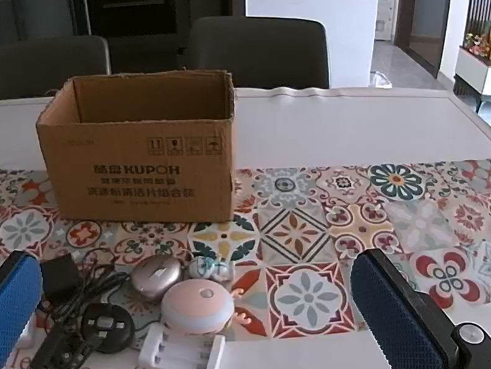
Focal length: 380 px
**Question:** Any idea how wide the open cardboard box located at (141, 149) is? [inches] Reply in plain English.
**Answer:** The true width of the open cardboard box located at (141, 149) is 8.8 in.

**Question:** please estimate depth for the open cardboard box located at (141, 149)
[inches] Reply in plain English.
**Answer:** The camera sees the open cardboard box located at (141, 149) at a depth of 16.4 in.

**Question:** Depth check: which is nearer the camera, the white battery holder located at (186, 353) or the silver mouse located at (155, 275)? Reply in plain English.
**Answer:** Between the silver mouse located at (155, 275) and the white battery holder located at (186, 353), the nearer to the camera turns out to be the white battery holder.

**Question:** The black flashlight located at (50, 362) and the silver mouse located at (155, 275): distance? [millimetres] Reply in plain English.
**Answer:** From the black flashlight located at (50, 362) to the silver mouse located at (155, 275) it is 143 mm.

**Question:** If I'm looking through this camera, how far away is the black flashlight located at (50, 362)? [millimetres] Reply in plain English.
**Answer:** Relative to the camera, the black flashlight located at (50, 362) sits at a depth of 294 mm.

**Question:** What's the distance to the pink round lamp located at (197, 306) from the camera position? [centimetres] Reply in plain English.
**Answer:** The distance from the camera to the pink round lamp located at (197, 306) is 33.9 cm.

